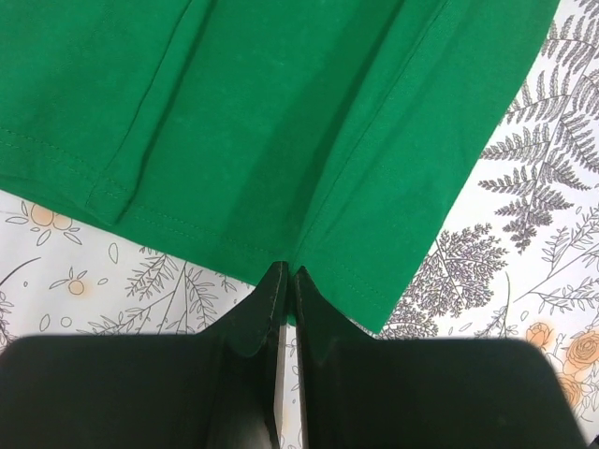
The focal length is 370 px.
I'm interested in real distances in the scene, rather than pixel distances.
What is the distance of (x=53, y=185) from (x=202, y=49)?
0.095 meters

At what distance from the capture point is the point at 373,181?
0.189m

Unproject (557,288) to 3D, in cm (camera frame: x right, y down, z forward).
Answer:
(16.6, 3.8, 22.7)

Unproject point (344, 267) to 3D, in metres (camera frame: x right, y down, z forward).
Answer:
(0.029, 0.022, 0.204)

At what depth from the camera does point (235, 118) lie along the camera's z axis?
17.8 cm

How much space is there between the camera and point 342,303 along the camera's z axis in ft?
0.686

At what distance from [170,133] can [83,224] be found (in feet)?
0.216

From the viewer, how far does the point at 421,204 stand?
0.197 meters

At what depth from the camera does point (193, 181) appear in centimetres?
18.4

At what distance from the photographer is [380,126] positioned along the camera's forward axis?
18.2 centimetres

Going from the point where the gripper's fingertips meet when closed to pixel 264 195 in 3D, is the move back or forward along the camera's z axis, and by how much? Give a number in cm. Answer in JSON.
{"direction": "forward", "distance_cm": 4.0}

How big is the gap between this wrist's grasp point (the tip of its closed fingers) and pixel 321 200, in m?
0.055

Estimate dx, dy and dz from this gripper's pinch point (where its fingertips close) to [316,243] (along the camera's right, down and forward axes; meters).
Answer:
(0.015, -0.009, 0.049)

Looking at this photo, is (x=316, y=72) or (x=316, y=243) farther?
(x=316, y=243)

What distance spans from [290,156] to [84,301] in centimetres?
13.7

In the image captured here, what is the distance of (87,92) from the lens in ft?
0.548

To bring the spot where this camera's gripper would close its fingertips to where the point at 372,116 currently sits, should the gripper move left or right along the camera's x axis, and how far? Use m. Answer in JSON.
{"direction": "right", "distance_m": 0.041}

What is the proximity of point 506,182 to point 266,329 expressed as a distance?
0.596ft

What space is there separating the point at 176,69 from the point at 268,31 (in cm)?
4.6

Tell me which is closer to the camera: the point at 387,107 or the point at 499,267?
the point at 387,107

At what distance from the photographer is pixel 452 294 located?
0.723ft

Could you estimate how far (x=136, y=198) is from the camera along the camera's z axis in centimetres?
18.3

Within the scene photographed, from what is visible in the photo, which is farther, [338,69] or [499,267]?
[499,267]

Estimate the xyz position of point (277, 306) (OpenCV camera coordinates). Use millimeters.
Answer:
(-4, 21, 98)

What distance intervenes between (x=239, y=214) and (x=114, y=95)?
0.264 ft
